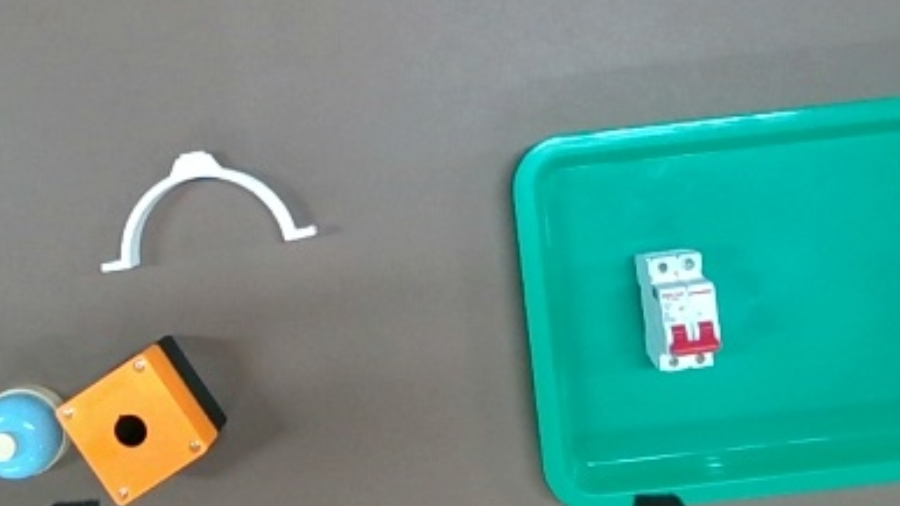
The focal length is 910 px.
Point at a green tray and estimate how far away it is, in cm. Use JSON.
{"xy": [845, 227], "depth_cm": 63.4}
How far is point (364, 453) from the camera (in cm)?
64.9
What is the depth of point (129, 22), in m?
0.636
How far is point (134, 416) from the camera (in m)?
0.586
